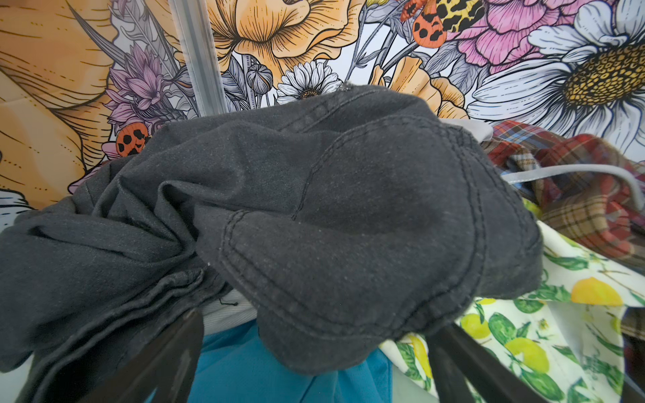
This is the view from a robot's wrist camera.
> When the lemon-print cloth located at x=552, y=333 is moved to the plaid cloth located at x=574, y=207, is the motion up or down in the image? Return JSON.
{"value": "up"}
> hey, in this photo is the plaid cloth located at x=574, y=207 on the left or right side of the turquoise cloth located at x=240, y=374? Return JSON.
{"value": "right"}
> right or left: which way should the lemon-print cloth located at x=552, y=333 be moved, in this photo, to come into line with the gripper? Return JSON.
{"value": "left"}
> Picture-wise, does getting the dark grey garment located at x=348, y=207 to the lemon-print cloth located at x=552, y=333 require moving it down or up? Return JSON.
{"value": "down"}
